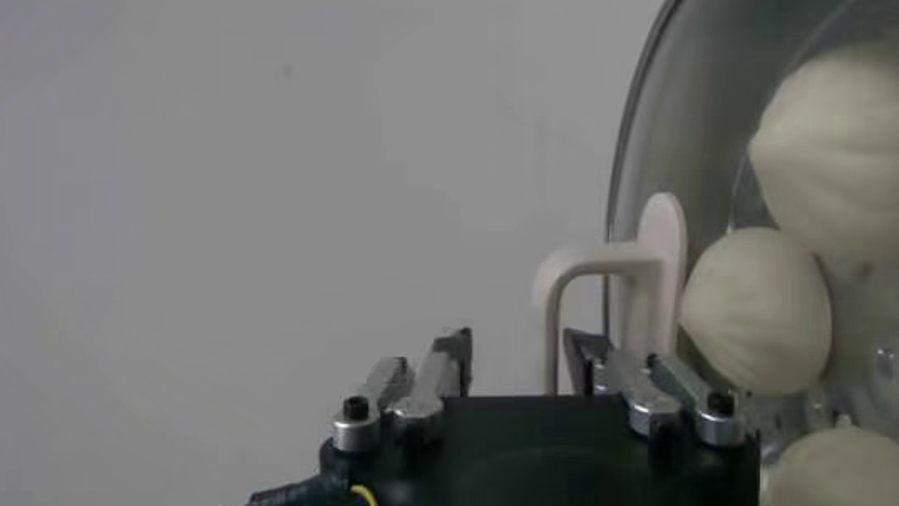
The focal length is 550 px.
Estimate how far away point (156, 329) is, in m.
0.50
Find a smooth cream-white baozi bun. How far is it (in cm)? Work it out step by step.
Pixel: (864, 144)
Opposite edges: (863, 44), (863, 260)
Span in pixels = 260 - 44 = 216 px
Actual span ≈ 7.7 cm
Distance from the camera = focal length · actual span / span in pixels = 550 · 7.7 / 216 = 19.6 cm
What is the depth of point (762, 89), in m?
0.27
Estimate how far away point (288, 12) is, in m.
0.47
